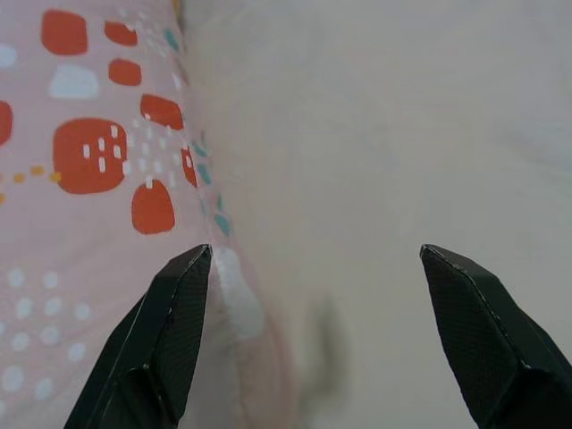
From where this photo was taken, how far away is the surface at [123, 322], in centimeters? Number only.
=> 7.7
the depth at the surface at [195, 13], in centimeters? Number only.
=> 47.1
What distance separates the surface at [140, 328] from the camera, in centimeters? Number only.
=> 7.4
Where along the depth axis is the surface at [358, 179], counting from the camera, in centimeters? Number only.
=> 30.2
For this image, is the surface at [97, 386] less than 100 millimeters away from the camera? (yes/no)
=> Yes.
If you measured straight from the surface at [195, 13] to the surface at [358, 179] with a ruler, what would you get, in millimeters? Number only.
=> 339
